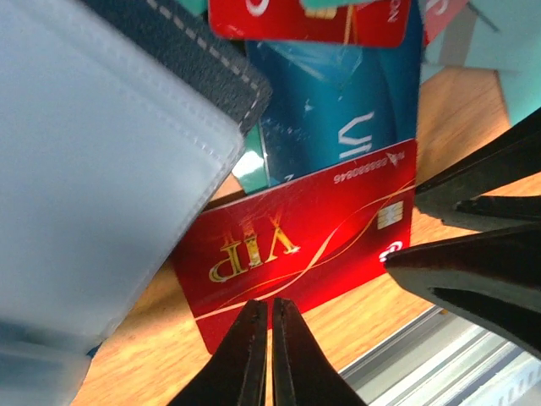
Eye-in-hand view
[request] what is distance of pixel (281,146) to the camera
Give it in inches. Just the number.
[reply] 3.5
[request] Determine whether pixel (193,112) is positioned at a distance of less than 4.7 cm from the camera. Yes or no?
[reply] No
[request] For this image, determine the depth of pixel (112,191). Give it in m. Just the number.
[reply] 0.066
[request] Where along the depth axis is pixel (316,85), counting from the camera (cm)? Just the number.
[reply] 8.6
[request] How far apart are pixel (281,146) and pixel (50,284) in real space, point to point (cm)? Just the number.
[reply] 6.2
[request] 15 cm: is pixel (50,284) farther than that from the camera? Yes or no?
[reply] No
